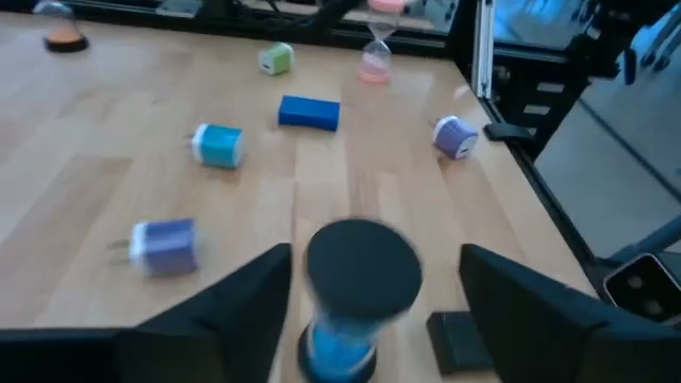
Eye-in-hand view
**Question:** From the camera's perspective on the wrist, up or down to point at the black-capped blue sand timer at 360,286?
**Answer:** Direction: down.

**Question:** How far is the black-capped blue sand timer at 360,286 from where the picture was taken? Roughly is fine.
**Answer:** It's about 5 in away.

